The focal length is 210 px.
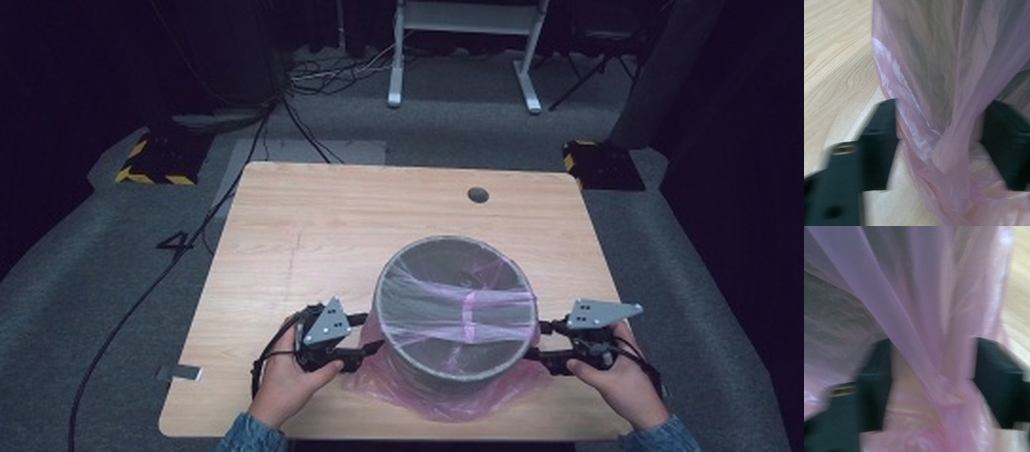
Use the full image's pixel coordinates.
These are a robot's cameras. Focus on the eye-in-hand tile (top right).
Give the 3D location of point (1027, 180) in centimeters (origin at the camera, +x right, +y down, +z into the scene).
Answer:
(4.4, 2.7, 7.8)

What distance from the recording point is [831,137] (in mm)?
188

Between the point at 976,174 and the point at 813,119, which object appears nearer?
the point at 976,174

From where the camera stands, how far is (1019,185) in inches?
3.11

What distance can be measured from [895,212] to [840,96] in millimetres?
135

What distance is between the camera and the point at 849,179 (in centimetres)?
5.9

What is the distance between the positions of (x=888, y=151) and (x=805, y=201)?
1.25 inches

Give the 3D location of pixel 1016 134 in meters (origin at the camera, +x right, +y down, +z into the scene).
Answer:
(0.036, 0.008, 0.073)

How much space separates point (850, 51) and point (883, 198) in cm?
20.1

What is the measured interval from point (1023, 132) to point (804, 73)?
255 millimetres

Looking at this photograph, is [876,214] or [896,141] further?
[876,214]

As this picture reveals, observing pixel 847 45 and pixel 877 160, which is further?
pixel 847 45

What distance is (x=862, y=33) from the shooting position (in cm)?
30.4

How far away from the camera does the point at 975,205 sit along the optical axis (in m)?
0.137

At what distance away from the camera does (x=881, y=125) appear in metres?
0.081

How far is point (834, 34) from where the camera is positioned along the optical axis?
0.306 m

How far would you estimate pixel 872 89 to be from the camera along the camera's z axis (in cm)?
22.5
